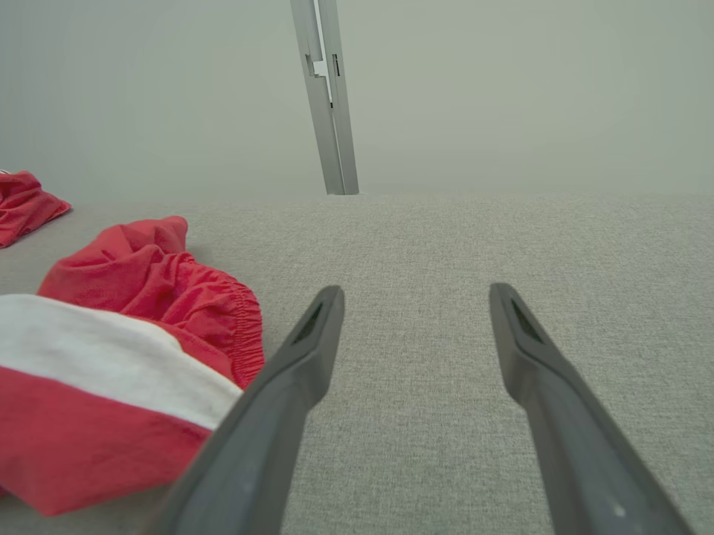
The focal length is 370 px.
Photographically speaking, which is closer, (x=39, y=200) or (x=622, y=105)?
(x=39, y=200)

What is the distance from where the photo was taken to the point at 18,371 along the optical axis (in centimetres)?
15.8

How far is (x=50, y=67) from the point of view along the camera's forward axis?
0.778 metres

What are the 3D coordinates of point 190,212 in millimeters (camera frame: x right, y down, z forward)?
(-198, -66, 463)

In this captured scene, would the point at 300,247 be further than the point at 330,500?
Yes

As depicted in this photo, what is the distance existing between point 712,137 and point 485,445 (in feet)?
2.537

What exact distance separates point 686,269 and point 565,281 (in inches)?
4.13

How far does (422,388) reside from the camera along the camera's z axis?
0.676ft

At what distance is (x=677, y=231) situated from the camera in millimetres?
308

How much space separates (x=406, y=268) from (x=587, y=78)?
21.79 inches

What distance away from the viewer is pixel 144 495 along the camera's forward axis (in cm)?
18.7

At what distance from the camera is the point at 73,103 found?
815mm

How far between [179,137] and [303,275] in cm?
65.7

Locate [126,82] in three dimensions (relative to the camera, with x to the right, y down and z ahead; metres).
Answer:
(-0.454, -0.367, 0.764)

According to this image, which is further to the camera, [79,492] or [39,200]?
[39,200]

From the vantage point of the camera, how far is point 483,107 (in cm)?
63.9

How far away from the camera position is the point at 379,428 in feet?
0.629

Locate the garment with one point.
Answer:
(76, 372)
